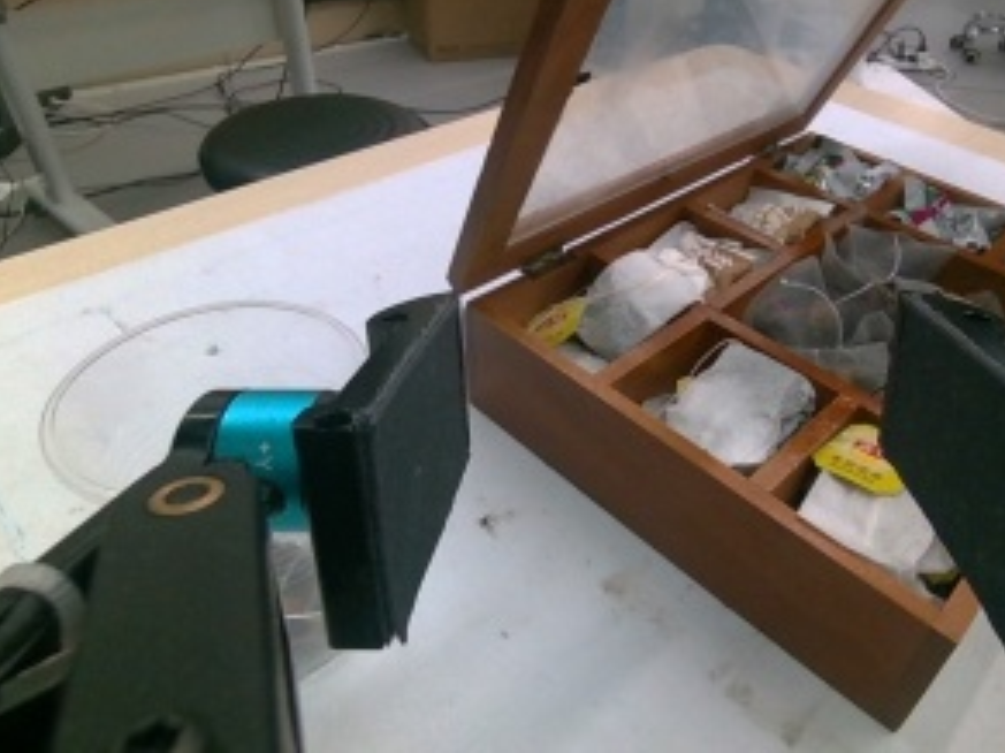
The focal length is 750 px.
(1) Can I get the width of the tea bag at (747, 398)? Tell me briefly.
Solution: The tea bag at (747, 398): about 3.6 centimeters.
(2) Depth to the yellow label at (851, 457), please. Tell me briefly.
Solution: Roughly 23.3 centimeters.
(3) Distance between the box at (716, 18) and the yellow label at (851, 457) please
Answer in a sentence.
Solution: I get 15.7 centimeters.
